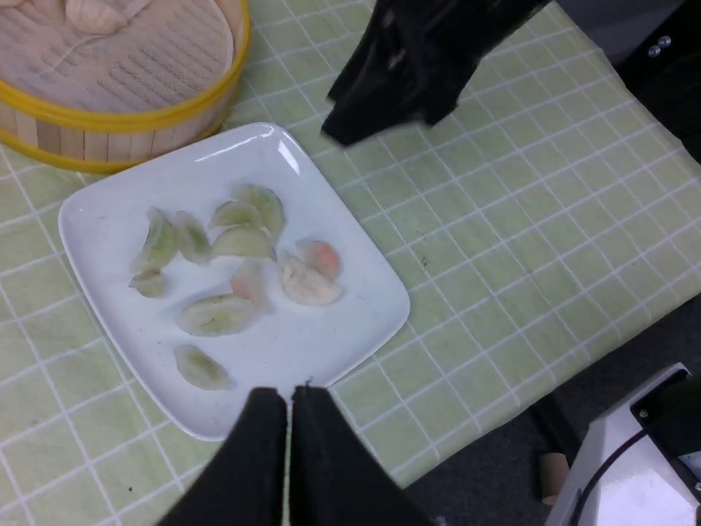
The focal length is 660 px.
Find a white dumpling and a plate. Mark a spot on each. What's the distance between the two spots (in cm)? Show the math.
White dumpling: at (307, 286), depth: about 54.0 cm
Plate: at (304, 344), depth: about 53.5 cm
Offset in the image plane: about 4.8 cm
Depth offset = 54.0 - 53.5 = 0.5 cm
Total distance = sqrt(offset in the image plane^2 + depth offset^2) = sqrt(4.8^2 + 0.5^2) = 4.8 cm
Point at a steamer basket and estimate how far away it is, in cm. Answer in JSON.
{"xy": [80, 139], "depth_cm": 52.0}
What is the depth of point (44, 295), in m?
0.503
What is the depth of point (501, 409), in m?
0.565
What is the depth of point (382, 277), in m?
0.571
